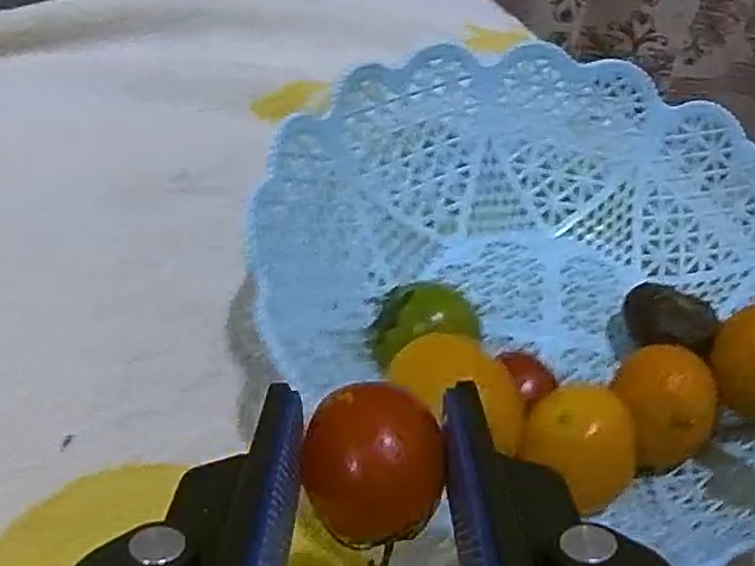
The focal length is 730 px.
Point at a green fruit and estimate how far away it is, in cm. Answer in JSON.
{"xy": [415, 311], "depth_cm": 22.1}
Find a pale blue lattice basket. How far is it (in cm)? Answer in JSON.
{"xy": [534, 181], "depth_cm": 30.1}
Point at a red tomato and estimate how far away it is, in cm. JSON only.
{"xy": [376, 451], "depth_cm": 10.7}
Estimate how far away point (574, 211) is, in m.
0.299
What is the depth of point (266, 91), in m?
0.336
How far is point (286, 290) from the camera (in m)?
0.206
